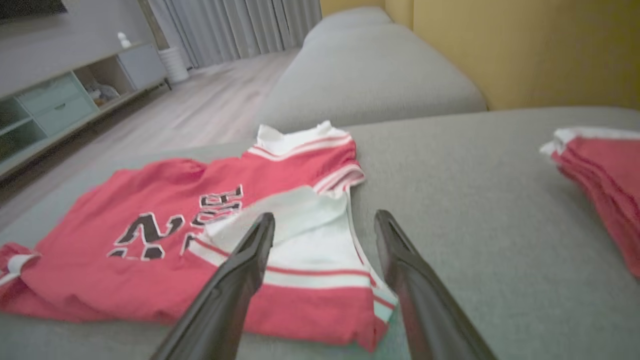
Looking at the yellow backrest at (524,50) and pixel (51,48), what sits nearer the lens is the yellow backrest at (524,50).
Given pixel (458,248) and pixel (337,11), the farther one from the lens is pixel (337,11).
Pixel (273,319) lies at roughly seventeen centimetres from the camera.
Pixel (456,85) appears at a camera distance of fifty-five centimetres.
